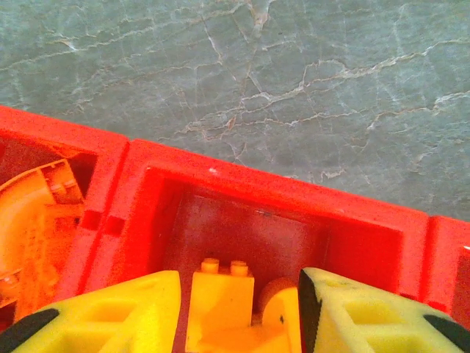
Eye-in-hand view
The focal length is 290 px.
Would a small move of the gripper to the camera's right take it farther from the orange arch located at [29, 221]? Yes
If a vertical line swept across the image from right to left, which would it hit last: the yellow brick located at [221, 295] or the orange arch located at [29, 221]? The orange arch
